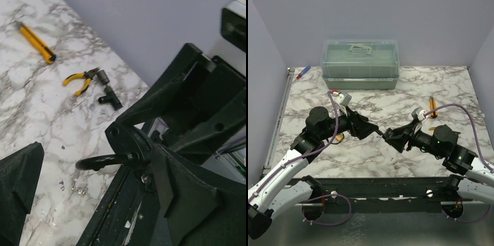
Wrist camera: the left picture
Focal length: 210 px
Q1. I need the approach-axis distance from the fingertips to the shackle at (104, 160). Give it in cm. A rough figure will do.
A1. 1

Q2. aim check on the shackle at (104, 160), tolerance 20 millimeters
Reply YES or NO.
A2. NO

